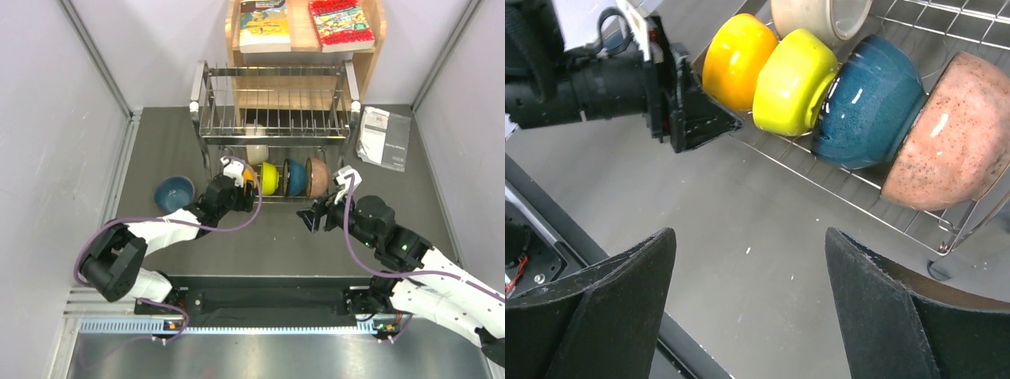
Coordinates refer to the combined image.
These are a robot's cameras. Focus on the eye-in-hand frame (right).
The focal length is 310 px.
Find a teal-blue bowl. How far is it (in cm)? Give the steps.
Position in the image: (868, 102)
Edges: (838, 165), (901, 51)
Span in pixels = √((901 − 838)² + (165 − 51)²) = 130 px
Physical span ≈ 10.5 cm
Distance from the camera = focal length × physical span ÷ span in pixels = 310 × 10.5 ÷ 130 = 25.0 cm
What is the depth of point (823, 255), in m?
0.34
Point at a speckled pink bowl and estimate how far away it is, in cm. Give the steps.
Position in the image: (946, 135)
Edges: (925, 210), (1001, 70)
Span in pixels = √((1001 − 925)² + (210 − 70)²) = 159 px
Physical span ≈ 10.9 cm
Distance from the camera = focal length × physical span ÷ span in pixels = 310 × 10.9 ÷ 159 = 21.3 cm
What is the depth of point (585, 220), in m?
0.46
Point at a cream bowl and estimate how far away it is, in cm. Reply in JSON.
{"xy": [821, 16], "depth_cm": 31.1}
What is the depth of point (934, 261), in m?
0.31
